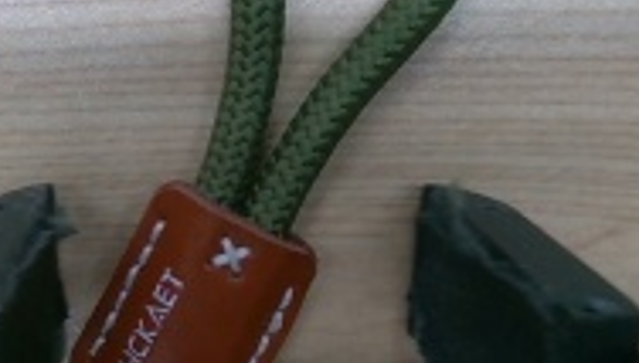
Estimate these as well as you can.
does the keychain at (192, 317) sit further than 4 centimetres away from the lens Yep
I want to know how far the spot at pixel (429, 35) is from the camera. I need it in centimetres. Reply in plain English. The spot at pixel (429, 35) appears at a camera distance of 10.5 centimetres.
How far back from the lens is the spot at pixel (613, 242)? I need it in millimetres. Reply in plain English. The z-distance from the camera to the spot at pixel (613, 242) is 114 millimetres.
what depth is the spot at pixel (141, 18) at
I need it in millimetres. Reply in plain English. Seen from the camera, the spot at pixel (141, 18) lies at a depth of 99 millimetres.
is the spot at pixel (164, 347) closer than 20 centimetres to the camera Yep
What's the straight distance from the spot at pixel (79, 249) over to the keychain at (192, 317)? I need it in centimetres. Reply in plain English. As the crow flies, the spot at pixel (79, 249) to the keychain at (192, 317) is 2.2 centimetres.
